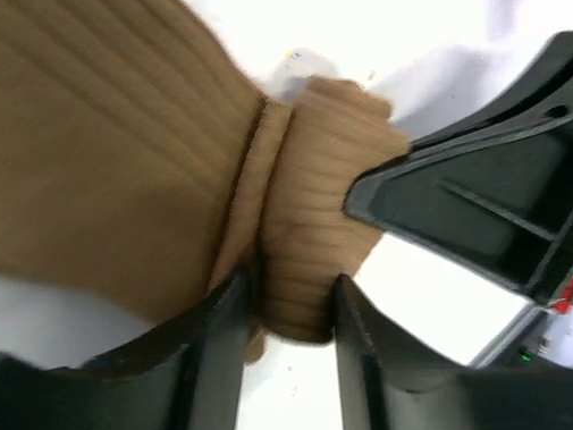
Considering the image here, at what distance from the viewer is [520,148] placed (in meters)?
0.154

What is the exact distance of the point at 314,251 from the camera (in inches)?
5.85

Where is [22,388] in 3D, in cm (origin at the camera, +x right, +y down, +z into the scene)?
(-2.3, 1.5, 4.0)

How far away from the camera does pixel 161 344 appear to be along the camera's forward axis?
8.5cm

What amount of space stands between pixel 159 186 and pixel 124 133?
1.9cm

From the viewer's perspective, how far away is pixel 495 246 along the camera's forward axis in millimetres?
166

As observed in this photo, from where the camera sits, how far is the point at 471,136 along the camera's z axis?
15.8cm

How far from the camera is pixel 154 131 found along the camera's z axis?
12.8cm

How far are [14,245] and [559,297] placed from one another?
0.566 feet

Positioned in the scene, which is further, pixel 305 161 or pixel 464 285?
pixel 464 285

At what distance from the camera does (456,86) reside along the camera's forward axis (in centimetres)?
23.3

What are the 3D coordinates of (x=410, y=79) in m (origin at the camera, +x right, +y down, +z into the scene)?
(0.057, -0.062, 0.204)

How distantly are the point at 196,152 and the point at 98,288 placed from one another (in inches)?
1.94

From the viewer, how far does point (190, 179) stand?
0.457 ft

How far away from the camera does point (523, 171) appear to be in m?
0.156

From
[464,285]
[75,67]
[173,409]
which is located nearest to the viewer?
[173,409]

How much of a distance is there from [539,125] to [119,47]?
0.133 meters

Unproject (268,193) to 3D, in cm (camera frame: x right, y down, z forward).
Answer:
(-0.6, -0.7, 15.3)

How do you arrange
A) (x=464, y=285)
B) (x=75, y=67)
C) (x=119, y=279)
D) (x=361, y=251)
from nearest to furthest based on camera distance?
1. (x=75, y=67)
2. (x=119, y=279)
3. (x=361, y=251)
4. (x=464, y=285)

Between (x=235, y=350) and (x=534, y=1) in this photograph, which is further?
(x=534, y=1)

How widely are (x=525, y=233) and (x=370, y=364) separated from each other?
0.121m

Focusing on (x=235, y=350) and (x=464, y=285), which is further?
(x=464, y=285)
